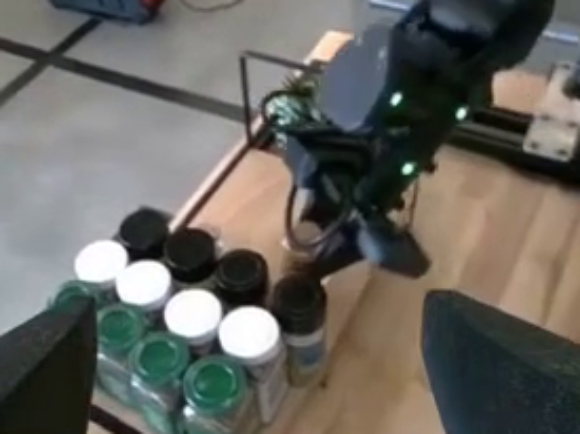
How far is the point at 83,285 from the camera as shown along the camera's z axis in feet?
1.793

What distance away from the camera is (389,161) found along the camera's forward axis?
545 mm

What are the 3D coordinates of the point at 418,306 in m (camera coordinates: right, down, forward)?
(0.125, 0.090, 0.712)

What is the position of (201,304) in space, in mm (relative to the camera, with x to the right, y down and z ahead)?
(-70, 68, 529)

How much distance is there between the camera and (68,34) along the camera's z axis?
8.408ft

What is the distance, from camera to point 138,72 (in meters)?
2.378

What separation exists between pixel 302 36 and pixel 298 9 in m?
0.193

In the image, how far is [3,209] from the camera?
75.33 inches

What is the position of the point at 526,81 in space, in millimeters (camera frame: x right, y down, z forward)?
(308, -181, 956)

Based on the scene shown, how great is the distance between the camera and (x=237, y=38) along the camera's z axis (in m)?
2.516

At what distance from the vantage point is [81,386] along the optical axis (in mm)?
92

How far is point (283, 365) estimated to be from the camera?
55.1cm

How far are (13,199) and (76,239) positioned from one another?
0.281m

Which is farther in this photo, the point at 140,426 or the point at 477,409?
the point at 140,426

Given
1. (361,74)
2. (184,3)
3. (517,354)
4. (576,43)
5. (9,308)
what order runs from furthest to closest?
1. (184,3)
2. (576,43)
3. (9,308)
4. (361,74)
5. (517,354)

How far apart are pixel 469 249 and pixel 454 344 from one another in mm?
689

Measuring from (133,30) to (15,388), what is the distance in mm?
2674

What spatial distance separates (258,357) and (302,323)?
0.049 m

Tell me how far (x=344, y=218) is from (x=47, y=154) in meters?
1.730

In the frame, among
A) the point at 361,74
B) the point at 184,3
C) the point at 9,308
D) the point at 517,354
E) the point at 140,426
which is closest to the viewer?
the point at 517,354

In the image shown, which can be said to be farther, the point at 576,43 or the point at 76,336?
the point at 576,43

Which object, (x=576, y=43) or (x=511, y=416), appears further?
(x=576, y=43)

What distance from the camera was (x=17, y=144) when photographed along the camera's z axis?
2.120 metres
